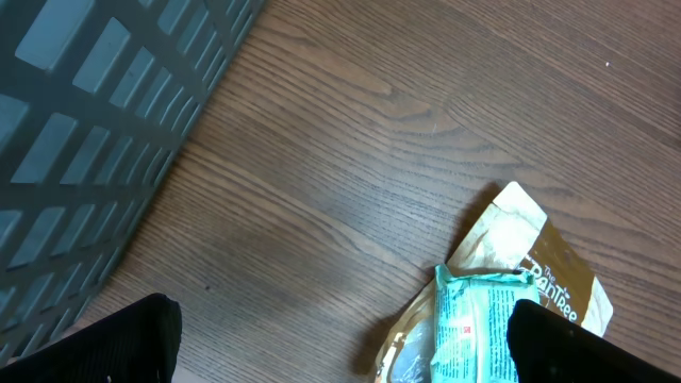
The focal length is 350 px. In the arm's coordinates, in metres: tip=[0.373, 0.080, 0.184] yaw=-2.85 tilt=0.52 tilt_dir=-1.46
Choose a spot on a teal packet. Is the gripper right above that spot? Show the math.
Teal packet: at (476, 298)
Going straight down, the gripper lands at: (317, 245)
Offset right in the image ≈ 0.114 m
Offset up in the image ≈ -0.034 m
Image right, in the arm's axes = (cos(yaw), sin(yaw)) = (cos(-2.85), sin(-2.85)) = (-0.958, -0.287)
Image up, in the arm's axes = (-sin(yaw), cos(yaw)) = (0.287, -0.958)
Move = offset right × image right + offset up × image up = 0.114 × (-0.958, -0.287) + (-0.034) × (0.287, -0.958) = (-0.119, 0.000) m
Target = tip + move = (0.373, 0.080) + (-0.119, 0.000) = (0.254, 0.080) m
Length of the move = √((-0.119)² + 0.000²) = 0.119 m
Lined up (within 0.02 m)? 0.119 ≥ 0.02, so no
